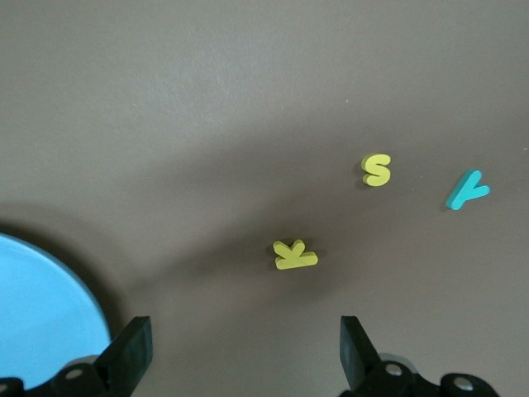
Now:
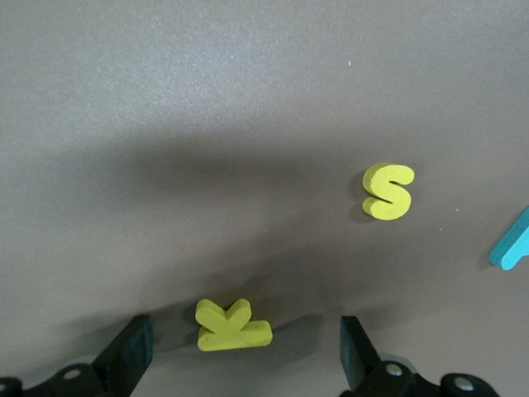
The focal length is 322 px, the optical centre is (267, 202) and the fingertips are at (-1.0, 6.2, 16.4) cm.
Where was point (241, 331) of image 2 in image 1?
[299, 256]
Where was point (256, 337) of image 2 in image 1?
[309, 260]
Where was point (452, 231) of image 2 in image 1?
[420, 189]
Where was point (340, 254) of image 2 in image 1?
[352, 209]
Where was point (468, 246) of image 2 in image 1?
[431, 198]
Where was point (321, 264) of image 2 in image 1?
[341, 216]
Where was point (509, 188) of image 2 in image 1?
[453, 159]
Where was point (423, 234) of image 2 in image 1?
[401, 193]
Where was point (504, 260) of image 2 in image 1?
[453, 204]
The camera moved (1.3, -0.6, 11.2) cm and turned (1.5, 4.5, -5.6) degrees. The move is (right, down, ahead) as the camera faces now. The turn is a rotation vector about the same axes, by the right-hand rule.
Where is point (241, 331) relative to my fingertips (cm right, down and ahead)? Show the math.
In image 1: (299, 256)
Lens distortion: small
Corrected for the turn = (299, 256) rotated by (-1.5, -4.5, 5.6) degrees = (268, 266)
Shift in y = 266 - 331 = -65 px
Pixels from centre = 266 - 202 = 64 px
Depth = (focal length · move down - pixels from centre · move ahead) / shift = (322 · (-0.6) - 64 · 11.2) / (-65) = (-193.2 - 716.8) / (-65) = -910 / (-65) = 14.0 cm
Right of the camera = (x - centre x) · depth / focal length = (241 - 267) · 14.0 / 322 = -1.1 cm
Down from the camera = (y - centre y) · depth / focal length = (331 - 202) · 14.0 / 322 = 5.6 cm
From the fingertips = (right, down, depth) - fingertips = (-1.1, 5.6, 14.0) - (-1.0, 6.2, 16.4) = (-0.1, -0.6, -2.4) cm
Between the fingers? yes
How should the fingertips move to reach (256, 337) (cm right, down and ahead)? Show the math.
In image 1: (309, 260)
Lens distortion: small
Corrected for the turn = (309, 260) rotated by (-1.5, -4.5, 5.6) degrees = (277, 271)
Shift in y = 271 - 337 = -66 px
Pixels from centre = 271 - 202 = 69 px
Depth = (focal length · move down - pixels from centre · move ahead) / shift = (322 · (-0.6) - 69 · 11.2) / (-66) = (-193.2 - 772.8) / (-66) = -966 / (-66) = 14.6 cm
Right of the camera = (x - centre x) · depth / focal length = (256 - 267) · 14.6 / 322 = -0.5 cm
Down from the camera = (y - centre y) · depth / focal length = (337 - 202) · 14.6 / 322 = 6.1 cm
From the fingertips = (right, down, depth) - fingertips = (-0.5, 6.1, 14.6) - (-1.0, 6.2, 16.4) = (0.5, -0.1, -1.8) cm
Between the fingers? yes
